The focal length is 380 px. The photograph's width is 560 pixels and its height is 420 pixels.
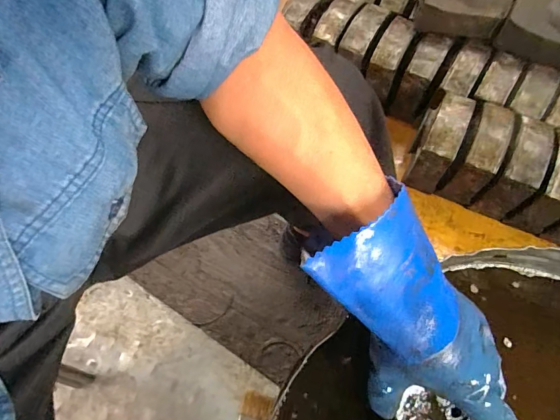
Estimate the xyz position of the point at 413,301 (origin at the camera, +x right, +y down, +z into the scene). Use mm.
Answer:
(95, 65, 277)

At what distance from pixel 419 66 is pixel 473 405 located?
726 millimetres

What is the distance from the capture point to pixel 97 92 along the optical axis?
0.739ft

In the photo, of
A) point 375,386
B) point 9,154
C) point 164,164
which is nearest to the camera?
point 9,154

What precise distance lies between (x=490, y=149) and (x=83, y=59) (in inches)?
29.24

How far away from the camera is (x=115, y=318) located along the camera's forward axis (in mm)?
792

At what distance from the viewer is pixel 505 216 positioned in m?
0.85

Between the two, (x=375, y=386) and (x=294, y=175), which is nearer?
(x=294, y=175)

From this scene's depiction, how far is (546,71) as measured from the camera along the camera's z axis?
0.80 m

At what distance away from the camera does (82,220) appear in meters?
0.23

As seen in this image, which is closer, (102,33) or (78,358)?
(102,33)

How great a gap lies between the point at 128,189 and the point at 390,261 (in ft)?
0.64

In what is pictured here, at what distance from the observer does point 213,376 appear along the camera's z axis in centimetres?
73.4

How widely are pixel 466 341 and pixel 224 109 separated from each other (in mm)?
258

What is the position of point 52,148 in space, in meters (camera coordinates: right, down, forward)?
(-0.124, -0.033, 0.206)

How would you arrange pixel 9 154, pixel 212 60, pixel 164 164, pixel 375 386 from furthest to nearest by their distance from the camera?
1. pixel 164 164
2. pixel 375 386
3. pixel 212 60
4. pixel 9 154

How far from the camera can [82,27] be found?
0.637ft

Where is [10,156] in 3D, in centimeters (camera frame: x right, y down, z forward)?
(-13.5, -2.7, 18.9)

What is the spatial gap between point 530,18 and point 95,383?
115.3 cm

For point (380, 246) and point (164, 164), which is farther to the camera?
point (164, 164)

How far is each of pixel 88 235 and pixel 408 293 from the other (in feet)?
0.72

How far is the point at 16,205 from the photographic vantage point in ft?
0.65

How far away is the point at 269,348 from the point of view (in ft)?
2.48
